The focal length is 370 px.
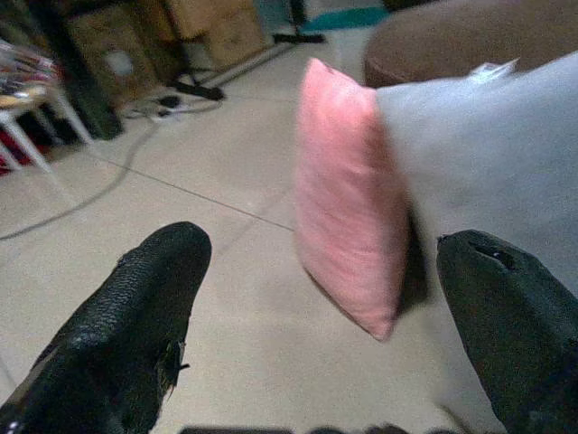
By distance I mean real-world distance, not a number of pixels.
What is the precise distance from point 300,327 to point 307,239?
157 mm

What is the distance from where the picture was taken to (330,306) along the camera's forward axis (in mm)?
657

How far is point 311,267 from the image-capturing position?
26.09 inches

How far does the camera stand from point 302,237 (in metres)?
0.65

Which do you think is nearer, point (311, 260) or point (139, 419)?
point (139, 419)

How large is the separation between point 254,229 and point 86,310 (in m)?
0.81

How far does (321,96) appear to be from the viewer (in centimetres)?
49.1

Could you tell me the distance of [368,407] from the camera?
1.709 ft

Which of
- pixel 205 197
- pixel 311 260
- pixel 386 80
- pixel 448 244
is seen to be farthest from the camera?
pixel 205 197

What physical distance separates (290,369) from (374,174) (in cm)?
34.9

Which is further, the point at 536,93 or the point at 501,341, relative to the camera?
the point at 536,93

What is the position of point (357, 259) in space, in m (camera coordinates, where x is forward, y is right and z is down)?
(0.521, 0.089, 0.062)

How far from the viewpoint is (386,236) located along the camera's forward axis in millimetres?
486

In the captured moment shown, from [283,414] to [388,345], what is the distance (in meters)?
0.19

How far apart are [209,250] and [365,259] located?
1.401ft

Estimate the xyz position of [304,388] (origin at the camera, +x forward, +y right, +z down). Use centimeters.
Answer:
(56.1, 1.6, 26.4)

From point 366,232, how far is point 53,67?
53.35 inches

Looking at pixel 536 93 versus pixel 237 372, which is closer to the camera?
pixel 536 93

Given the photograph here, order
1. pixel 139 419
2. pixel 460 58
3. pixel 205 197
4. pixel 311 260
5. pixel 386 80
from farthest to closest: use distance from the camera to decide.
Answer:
pixel 205 197 → pixel 311 260 → pixel 386 80 → pixel 460 58 → pixel 139 419

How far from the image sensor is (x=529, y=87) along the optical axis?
23.0 centimetres

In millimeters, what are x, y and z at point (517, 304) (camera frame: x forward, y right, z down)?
(71, 43, 17)

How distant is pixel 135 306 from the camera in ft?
0.21

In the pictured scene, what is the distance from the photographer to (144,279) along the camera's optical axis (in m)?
0.07
